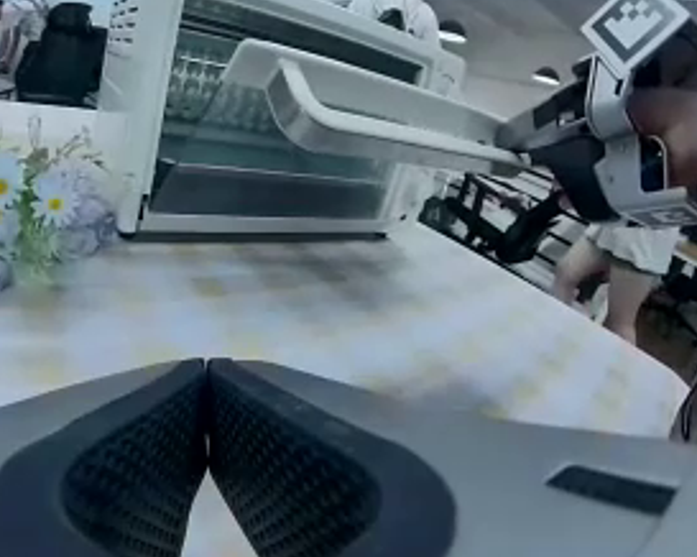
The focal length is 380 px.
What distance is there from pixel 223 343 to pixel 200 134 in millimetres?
195

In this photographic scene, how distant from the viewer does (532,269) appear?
11.227 feet

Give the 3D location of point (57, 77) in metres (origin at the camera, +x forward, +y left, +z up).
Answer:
(1.531, 1.587, 1.090)

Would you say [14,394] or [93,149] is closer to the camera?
[14,394]

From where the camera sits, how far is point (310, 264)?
477 mm

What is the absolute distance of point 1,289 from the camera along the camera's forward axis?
22.7 centimetres

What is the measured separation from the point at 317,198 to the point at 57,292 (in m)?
0.31

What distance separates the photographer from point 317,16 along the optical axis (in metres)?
0.31

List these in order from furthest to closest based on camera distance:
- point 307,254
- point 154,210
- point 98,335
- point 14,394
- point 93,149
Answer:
point 307,254 > point 154,210 > point 93,149 > point 98,335 > point 14,394

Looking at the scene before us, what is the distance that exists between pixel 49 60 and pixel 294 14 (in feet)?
7.19

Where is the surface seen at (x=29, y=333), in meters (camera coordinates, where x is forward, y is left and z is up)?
(0.215, 0.215, -0.053)

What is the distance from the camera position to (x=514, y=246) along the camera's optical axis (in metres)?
2.64

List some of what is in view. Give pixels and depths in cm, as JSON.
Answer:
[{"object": "oven", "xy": [243, 103], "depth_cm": 33.6}]

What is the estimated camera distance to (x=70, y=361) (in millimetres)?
216

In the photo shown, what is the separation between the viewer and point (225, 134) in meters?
0.34

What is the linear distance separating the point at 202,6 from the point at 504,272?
1.986 ft

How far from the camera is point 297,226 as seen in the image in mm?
473

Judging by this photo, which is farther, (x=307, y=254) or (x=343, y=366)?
(x=307, y=254)
